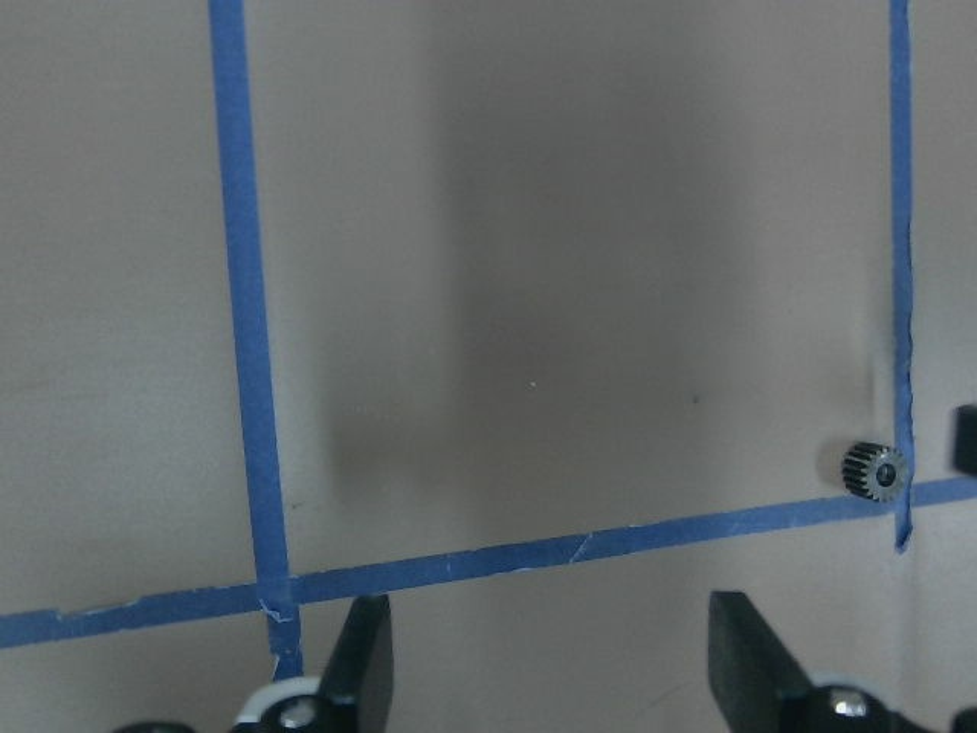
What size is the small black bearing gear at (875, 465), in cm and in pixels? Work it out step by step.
Real span ≈ 2.2 cm
Opposite edges: (868, 497), (881, 445)
Apparent span = √((881 - 868)² + (497 - 445)²) = 54 px
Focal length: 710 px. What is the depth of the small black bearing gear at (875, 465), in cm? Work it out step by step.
Depth = focal length · real span / apparent span = 710 · 2.2 / 54 = 28.9 cm
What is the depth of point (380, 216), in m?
0.228
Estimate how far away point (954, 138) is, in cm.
28.1
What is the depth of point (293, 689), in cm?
11.5
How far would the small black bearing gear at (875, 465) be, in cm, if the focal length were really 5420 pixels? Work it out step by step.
Depth = focal length · real span / apparent span = 5420 · 2.2 / 54 = 220.8 cm
